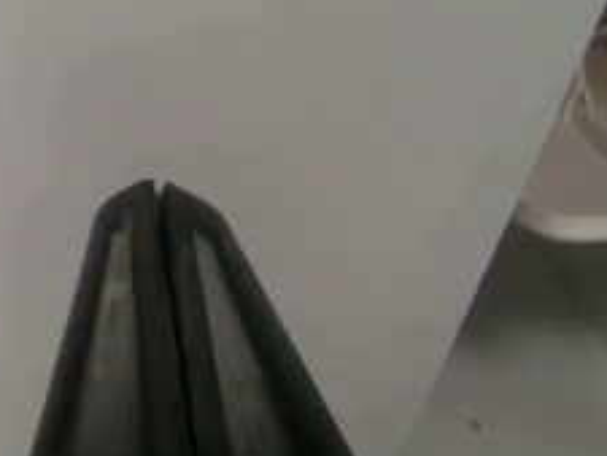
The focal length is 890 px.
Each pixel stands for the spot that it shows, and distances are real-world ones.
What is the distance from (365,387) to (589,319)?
36.0 cm

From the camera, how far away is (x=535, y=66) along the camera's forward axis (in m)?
0.328

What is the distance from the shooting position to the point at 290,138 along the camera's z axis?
12.27 inches

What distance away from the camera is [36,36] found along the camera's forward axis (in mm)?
252

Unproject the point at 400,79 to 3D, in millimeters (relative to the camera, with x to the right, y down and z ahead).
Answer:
(30, -49, 311)

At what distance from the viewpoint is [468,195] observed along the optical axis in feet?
1.183

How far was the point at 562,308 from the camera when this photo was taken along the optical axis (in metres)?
0.739

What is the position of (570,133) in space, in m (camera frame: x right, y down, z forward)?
(0.137, -0.050, 0.520)

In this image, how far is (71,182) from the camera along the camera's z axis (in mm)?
290

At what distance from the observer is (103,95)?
10.78 inches

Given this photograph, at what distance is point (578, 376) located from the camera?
2.270ft

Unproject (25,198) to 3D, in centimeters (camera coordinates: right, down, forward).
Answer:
(-9.4, -1.0, 28.8)

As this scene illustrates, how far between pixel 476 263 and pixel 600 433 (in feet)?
1.068

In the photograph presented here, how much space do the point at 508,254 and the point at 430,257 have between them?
15.86 inches

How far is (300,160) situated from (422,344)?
0.132 metres

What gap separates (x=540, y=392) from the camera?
2.211 feet

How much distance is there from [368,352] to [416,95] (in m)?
0.134

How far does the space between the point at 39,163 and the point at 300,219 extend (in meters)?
0.104
